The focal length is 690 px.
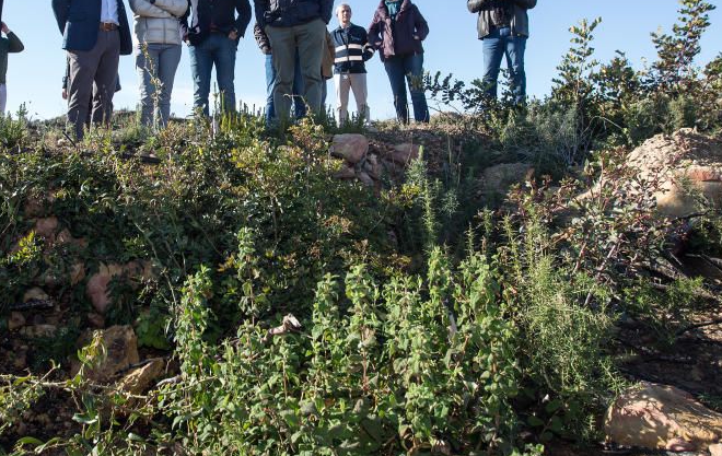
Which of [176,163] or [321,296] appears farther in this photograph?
[176,163]

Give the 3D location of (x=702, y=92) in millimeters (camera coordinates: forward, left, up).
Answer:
(5984, -2970, 1182)

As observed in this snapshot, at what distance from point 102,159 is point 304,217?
50.4 inches

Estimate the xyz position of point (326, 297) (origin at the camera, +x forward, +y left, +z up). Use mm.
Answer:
(2632, 132, -265)

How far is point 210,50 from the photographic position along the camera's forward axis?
256 inches

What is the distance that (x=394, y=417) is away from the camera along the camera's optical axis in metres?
2.39

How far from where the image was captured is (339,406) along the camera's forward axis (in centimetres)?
240

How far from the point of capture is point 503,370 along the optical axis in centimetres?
249

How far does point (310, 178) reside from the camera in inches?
153

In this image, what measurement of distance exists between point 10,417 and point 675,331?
3.01 meters

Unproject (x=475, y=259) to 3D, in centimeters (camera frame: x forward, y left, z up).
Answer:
(286, -47, -13)

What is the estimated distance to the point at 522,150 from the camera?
18.9ft

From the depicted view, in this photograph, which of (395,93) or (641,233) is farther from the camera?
(395,93)

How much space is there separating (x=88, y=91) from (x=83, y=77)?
0.40 ft

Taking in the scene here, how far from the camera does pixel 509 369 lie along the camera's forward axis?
2.50 m

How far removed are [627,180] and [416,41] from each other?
4901mm

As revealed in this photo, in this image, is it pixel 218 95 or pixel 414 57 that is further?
pixel 414 57

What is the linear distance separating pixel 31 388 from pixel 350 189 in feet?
7.15

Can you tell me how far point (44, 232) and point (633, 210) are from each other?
3087 mm

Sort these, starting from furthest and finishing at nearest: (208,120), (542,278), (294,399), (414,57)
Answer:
1. (414,57)
2. (208,120)
3. (542,278)
4. (294,399)

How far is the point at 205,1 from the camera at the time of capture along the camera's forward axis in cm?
638

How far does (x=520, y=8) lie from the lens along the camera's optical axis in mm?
7179

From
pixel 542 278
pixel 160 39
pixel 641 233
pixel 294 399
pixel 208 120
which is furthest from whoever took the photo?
pixel 160 39
